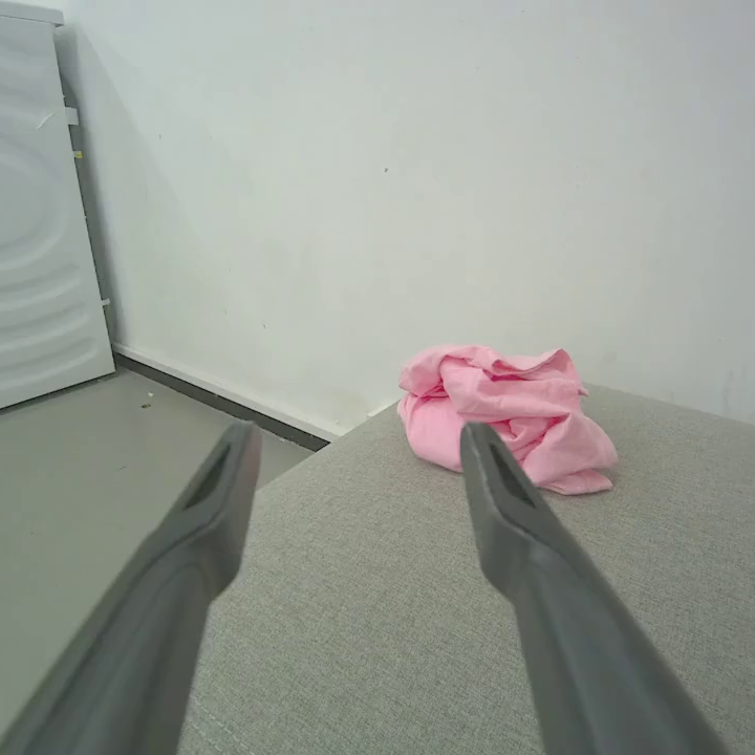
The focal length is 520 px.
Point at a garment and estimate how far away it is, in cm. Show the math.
Location: (468, 384)
Edges: (400, 413), (595, 423)
Size in pixels = sqrt((595 - 400)^2 + (423 - 413)^2) = 195 px
Physical size ≈ 15.0 cm
Distance = focal length * physical size / size in pixels = 520 * 15.0 / 195 = 40.0 cm
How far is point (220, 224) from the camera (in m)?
1.106
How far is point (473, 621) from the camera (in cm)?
27.9
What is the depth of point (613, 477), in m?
0.383
